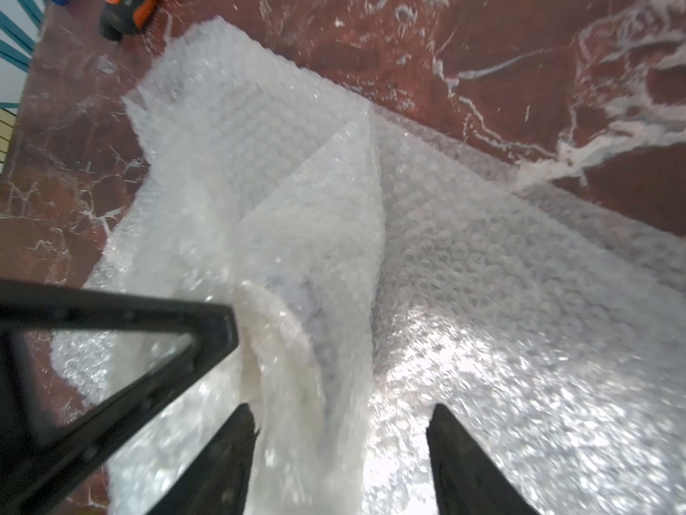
Query: Which has the larger distance to the camera, the bubble wrap at (469, 356) or pixel (110, 323)?
Result: The bubble wrap at (469, 356).
Query: Give me the range from the camera to pixel (405, 331).
Result: Maybe 18.3 centimeters.
Query: Pixel (548, 127) — depth?
Result: It's about 16.6 centimeters away.
Query: For this image, determine the depth of pixel (148, 73).
Result: It's 27.3 centimeters away.
Query: Looking at this photo, would you say pixel (90, 234) is nearer to the camera than pixel (604, 455)?
Result: no
